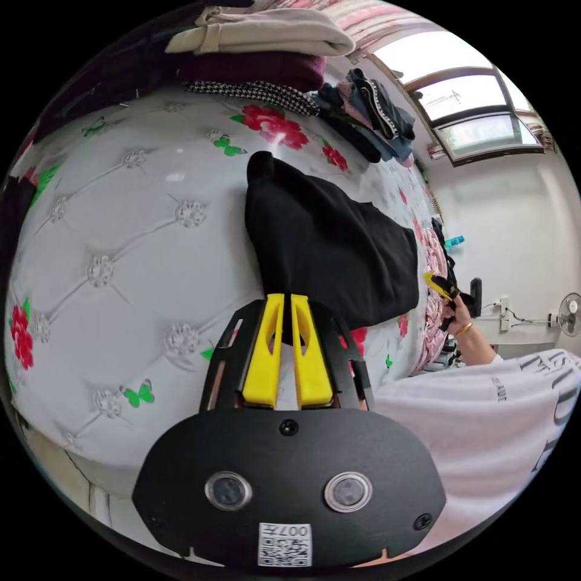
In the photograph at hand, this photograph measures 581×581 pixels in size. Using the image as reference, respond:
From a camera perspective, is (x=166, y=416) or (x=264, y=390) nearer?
(x=264, y=390)

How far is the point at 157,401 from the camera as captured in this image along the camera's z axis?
11.5 cm

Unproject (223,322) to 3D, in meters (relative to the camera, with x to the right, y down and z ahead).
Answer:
(-0.070, 0.027, 0.164)

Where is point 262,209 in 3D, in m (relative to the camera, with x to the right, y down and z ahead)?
(-0.034, -0.098, 0.179)

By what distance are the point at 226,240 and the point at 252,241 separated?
2.9cm

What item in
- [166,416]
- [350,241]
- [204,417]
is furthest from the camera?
[350,241]

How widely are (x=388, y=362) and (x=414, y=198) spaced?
91.0 centimetres

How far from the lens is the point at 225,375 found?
66mm

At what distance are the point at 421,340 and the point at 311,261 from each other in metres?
0.563

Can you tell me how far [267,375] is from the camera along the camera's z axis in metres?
0.068

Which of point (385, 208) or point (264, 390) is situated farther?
point (385, 208)

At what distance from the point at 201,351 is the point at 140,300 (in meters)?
0.078

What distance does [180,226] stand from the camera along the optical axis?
14.4 cm

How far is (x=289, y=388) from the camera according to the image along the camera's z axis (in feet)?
0.650

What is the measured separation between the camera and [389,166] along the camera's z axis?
1.776 feet

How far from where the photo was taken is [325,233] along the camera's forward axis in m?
0.245

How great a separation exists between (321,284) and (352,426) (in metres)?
0.203

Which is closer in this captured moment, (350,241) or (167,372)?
(167,372)

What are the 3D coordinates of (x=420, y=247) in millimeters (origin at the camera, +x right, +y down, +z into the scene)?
(556, -205, 597)

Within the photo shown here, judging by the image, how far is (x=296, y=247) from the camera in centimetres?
21.1

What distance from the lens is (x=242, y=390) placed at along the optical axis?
62 millimetres

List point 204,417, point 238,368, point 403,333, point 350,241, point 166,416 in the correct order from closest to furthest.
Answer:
point 204,417
point 238,368
point 166,416
point 350,241
point 403,333

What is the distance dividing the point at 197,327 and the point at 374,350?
314 mm
